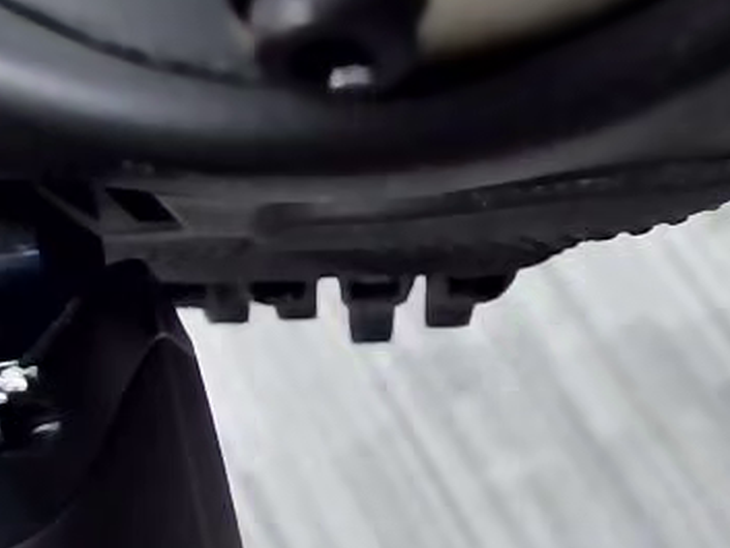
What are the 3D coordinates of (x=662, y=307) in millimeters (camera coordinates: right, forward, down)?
(276, 645, 35)

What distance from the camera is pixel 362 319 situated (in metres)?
0.105

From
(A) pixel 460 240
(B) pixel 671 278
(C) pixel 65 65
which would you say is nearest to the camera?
(C) pixel 65 65

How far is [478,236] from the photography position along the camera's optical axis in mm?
80

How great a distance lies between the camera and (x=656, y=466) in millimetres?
661

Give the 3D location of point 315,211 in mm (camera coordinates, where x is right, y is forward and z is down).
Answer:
(-5, 69, -6)

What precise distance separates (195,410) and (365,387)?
726 millimetres

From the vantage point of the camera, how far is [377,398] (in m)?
0.786

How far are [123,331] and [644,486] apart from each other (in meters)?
0.709

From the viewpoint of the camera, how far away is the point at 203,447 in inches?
3.04

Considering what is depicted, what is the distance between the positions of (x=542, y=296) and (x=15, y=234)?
66.7cm

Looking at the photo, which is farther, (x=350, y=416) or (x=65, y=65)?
(x=350, y=416)

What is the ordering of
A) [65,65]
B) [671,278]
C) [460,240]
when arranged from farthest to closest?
[671,278], [460,240], [65,65]

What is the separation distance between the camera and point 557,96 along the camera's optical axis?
0.056 metres

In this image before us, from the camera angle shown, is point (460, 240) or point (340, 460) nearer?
point (460, 240)

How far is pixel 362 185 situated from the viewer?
0.059m

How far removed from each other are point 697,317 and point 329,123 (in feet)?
2.158

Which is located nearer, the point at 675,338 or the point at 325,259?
the point at 325,259

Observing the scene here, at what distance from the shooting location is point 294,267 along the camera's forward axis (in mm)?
84

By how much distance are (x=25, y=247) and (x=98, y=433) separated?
20 millimetres

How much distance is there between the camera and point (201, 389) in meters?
0.082

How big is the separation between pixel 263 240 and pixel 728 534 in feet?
2.348

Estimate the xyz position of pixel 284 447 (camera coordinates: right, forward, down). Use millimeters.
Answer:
(-112, 860, 246)
